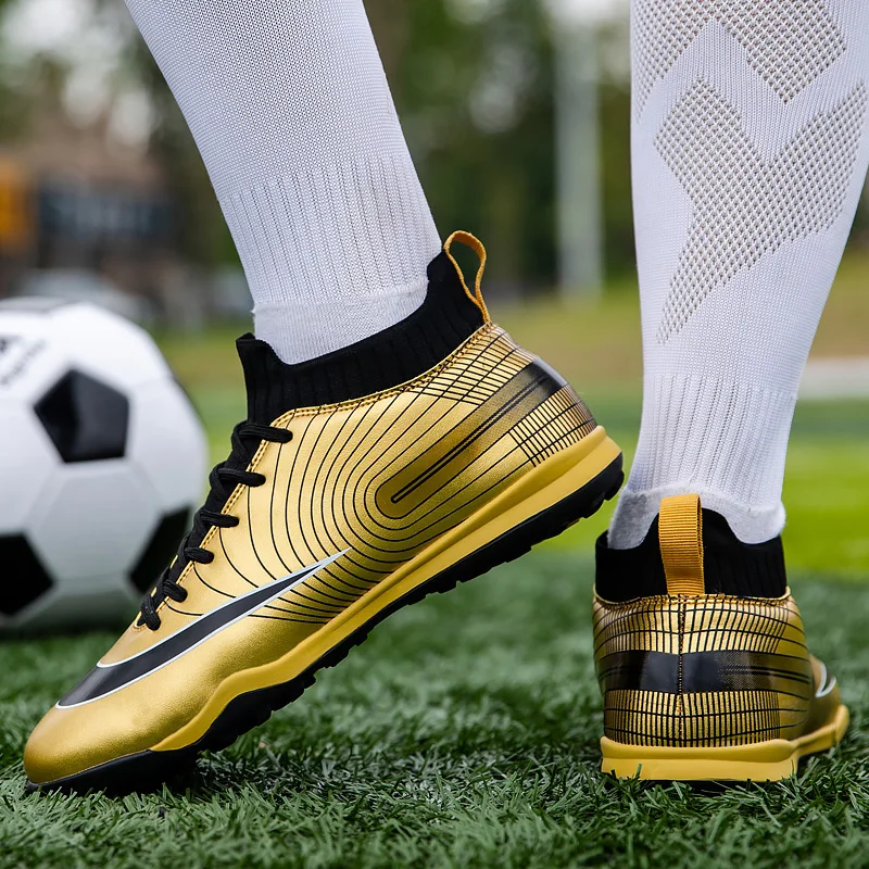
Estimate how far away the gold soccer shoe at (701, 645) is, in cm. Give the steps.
Edge pixels: (696, 495), (696, 780)
Real size parallel to the image plane ~ 11.6 cm
Size in pixels = 780 - 495 = 285 px
Focal length ~ 2110 px
Depth = focal length * real size / size in pixels = 2110 * 11.6 / 285 = 85.9 cm
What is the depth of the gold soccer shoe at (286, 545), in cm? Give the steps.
Edge pixels: (26, 778), (594, 417)
Real size parallel to the image plane ~ 27.4 cm
Size in pixels = sqrt((594 - 26)**2 + (778 - 417)**2) = 673 px
Depth = focal length * real size / size in pixels = 2110 * 27.4 / 673 = 85.9 cm
